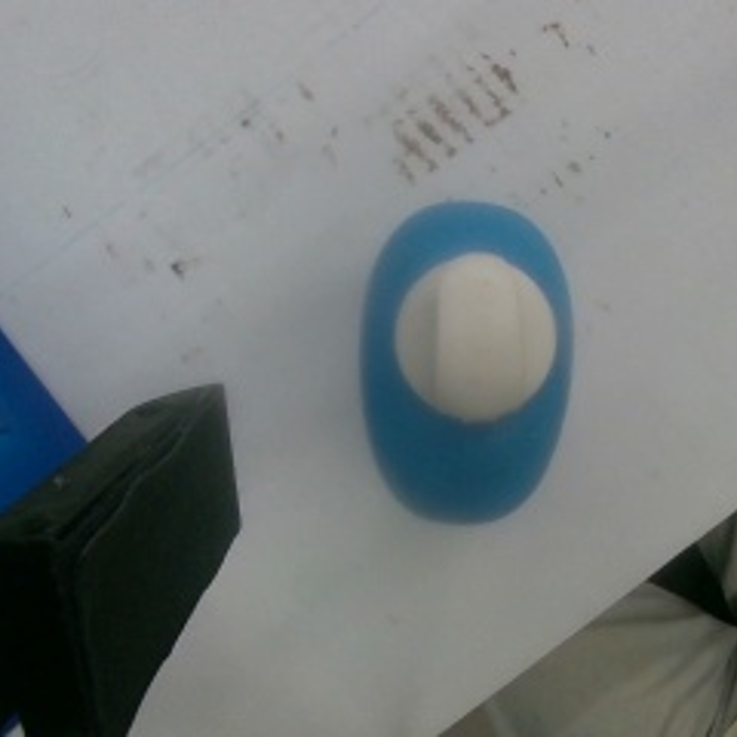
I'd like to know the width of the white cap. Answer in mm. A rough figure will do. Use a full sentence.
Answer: Measured across, the white cap comes to 32 millimeters.
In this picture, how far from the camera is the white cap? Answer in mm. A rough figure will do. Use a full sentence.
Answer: The depth of the white cap is 127 millimeters.
